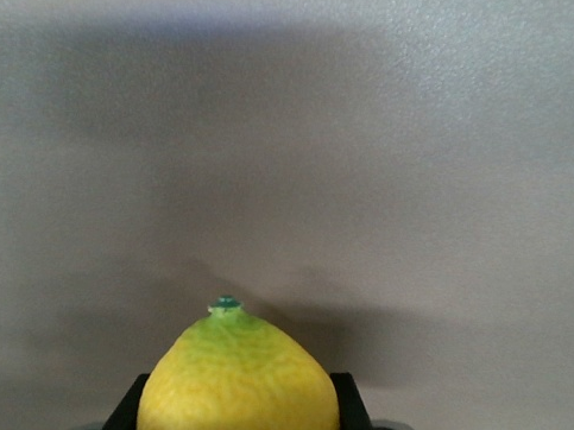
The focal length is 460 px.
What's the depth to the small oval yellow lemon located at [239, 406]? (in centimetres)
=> Roughly 10.4 centimetres
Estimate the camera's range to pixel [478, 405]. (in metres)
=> Roughly 0.160 metres
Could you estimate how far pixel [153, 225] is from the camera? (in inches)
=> Roughly 5.6 inches
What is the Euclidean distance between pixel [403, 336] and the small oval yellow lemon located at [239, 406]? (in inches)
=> Roughly 2.7 inches
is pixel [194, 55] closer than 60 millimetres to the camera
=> Nope
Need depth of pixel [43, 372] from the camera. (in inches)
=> Roughly 6.4 inches
